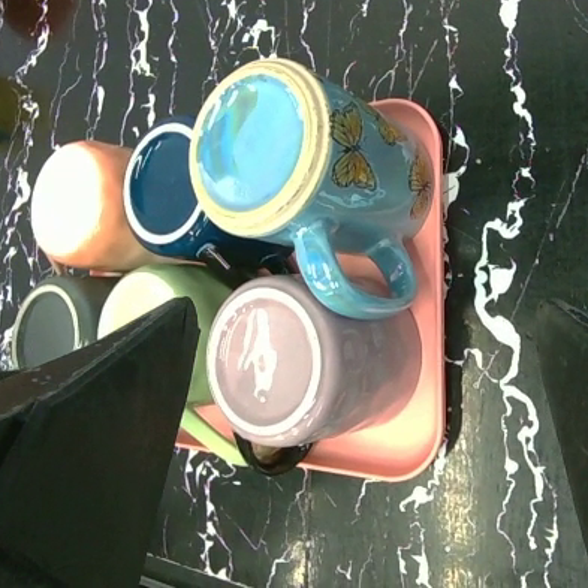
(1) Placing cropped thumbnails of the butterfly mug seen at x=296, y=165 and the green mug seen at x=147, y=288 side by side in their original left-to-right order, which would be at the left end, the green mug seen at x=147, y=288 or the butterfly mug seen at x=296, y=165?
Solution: The green mug.
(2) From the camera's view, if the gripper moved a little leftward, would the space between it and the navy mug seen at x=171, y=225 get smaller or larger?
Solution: Smaller.
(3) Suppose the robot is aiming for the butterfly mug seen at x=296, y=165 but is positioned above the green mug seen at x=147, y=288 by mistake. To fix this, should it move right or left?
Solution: Right.
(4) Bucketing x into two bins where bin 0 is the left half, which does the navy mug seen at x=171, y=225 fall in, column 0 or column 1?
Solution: Column 0.
